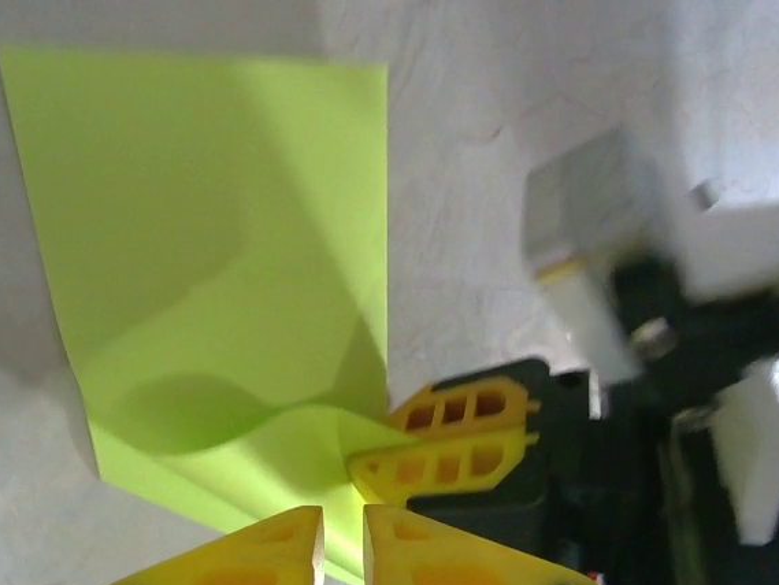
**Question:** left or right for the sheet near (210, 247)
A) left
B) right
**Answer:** A

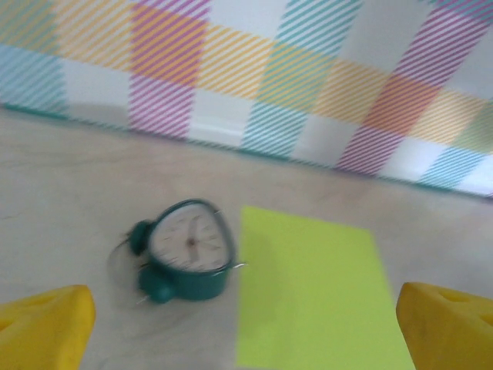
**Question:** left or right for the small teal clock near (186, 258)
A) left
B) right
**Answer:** A

